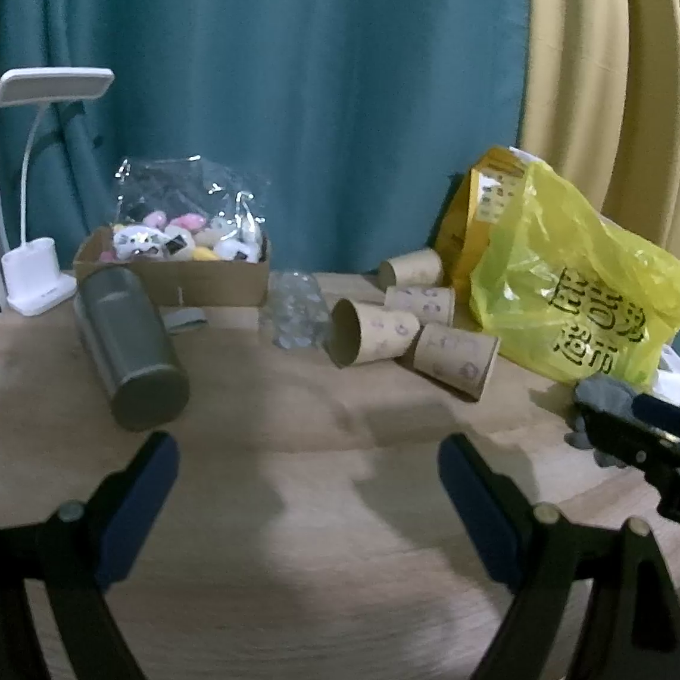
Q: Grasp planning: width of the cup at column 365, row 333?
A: About 5.8 cm
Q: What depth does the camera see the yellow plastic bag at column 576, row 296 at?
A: About 37.8 cm
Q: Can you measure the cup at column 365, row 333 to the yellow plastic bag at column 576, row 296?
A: About 30.2 cm
